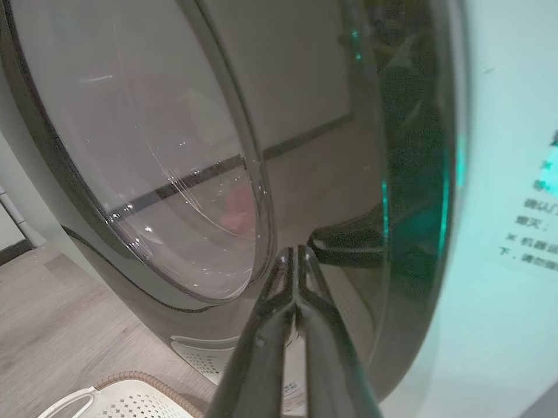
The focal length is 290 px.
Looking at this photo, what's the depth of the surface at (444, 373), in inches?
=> 6 inches.
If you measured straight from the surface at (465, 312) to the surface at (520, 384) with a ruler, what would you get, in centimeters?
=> 5 centimeters.
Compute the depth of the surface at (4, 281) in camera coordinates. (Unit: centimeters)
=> 87 centimeters.
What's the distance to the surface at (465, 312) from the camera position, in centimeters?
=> 12 centimeters.
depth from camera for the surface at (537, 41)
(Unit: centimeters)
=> 7 centimeters.
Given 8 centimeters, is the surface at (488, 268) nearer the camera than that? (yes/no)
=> No.
